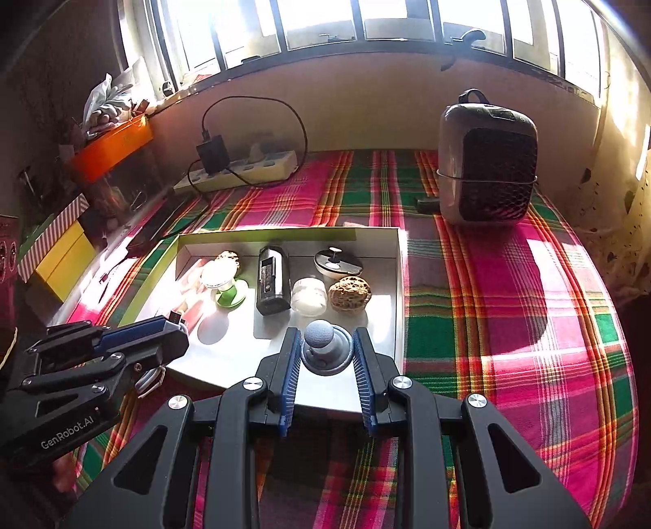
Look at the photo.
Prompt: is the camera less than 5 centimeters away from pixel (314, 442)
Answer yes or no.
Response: No

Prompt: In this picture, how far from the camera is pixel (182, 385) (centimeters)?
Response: 16.7

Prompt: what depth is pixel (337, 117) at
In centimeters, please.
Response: 40.4

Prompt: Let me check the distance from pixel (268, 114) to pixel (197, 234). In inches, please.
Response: 12.6

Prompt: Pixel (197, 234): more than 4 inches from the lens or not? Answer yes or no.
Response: Yes

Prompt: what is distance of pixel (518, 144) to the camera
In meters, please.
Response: 0.159

